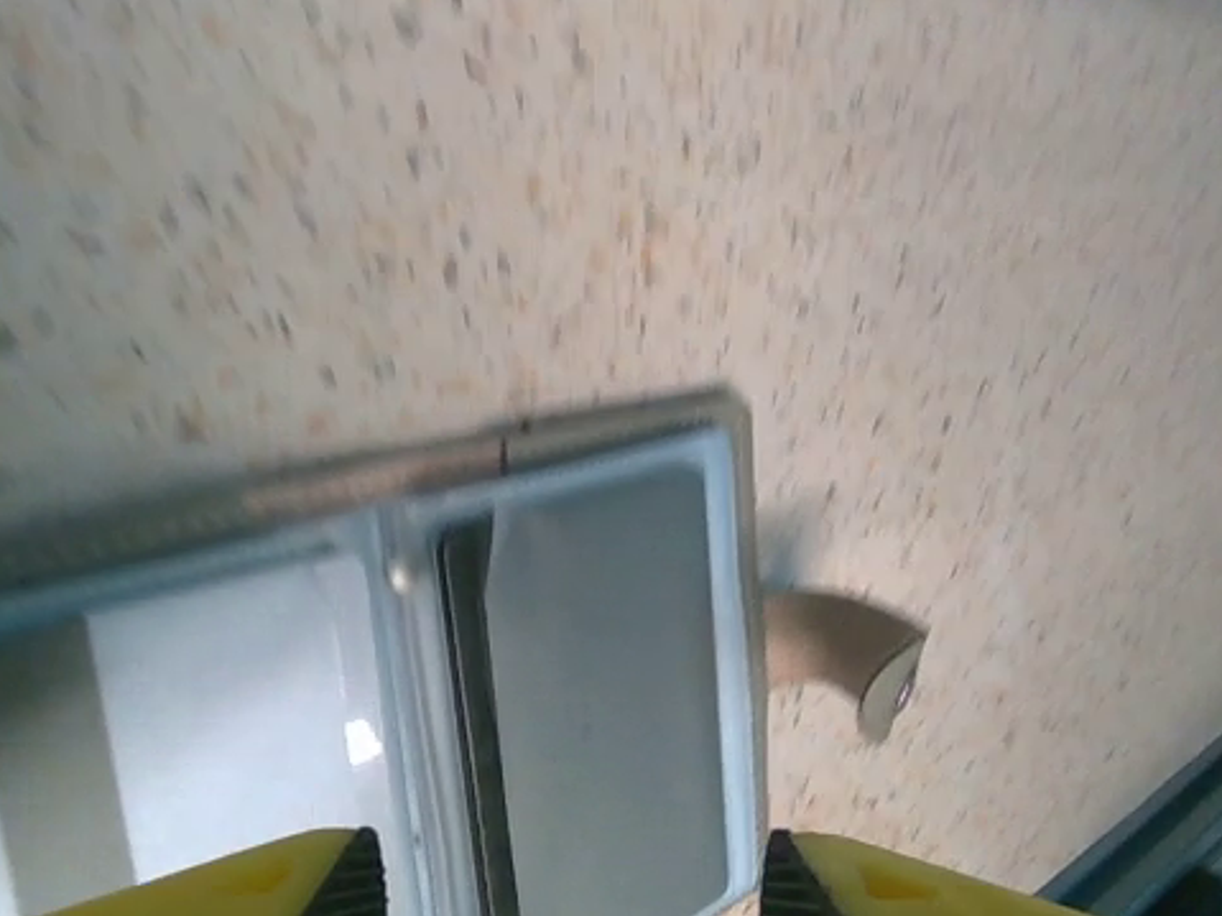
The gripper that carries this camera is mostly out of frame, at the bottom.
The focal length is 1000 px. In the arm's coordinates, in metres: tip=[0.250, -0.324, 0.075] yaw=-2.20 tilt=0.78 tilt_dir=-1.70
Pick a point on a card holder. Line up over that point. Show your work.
Card holder: pixel (595, 720)
Going straight down, the gripper lands at: (317, 734)
Offset right in the image ≈ 0.049 m
Offset up in the image ≈ -0.009 m
Image right, in the arm's axes = (cos(yaw), sin(yaw)) = (cos(-2.20), sin(-2.20)) = (-0.589, -0.808)
Image up, in the arm's axes = (-sin(yaw), cos(yaw)) = (0.808, -0.589)
Move = offset right · image right + offset up · image up = 0.049 · (-0.589, -0.808) + (-0.009) · (0.808, -0.589) = (-0.036, -0.034) m
New position = tip + move = (0.250, -0.324) + (-0.036, -0.034) = (0.214, -0.358) m
Distance to move = √((-0.036)² + (-0.034)²) = 0.050 m
Lined up to begin with (within 0.02 m)? 0.050 ≥ 0.02, so no
